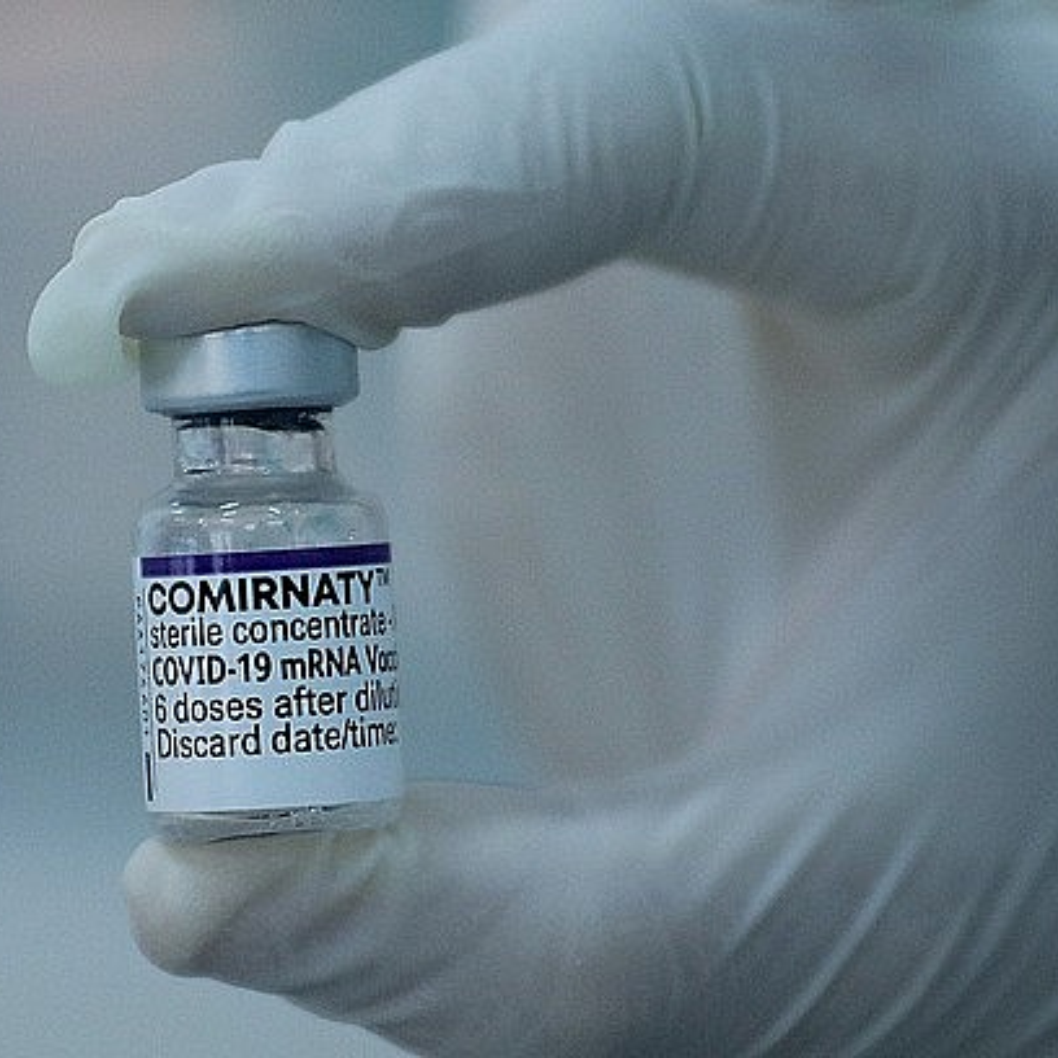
Tell me the distance from the viewpoint to the vial neck at [255, 444]. -> It's 22.4 cm away.
Tell me the distance from the viewpoint to the aluminum seal cap at [247, 369]. -> It's 21.0 cm away.
Tell me the distance from the viewpoint to the vial label at [268, 678]. -> It's 20.7 cm away.
Tell me the distance from the viewpoint to the surface at [869, 346]. -> It's 23.0 cm away.
Tell me the distance from the viewpoint to the vial base at [273, 820]. -> It's 21.9 cm away.
Tell me the distance from the viewpoint to the vaccine vial at [260, 595]. -> It's 20.7 cm away.
Range to the surface at [885, 190]? -> It's roughly 22.3 cm from the lens.
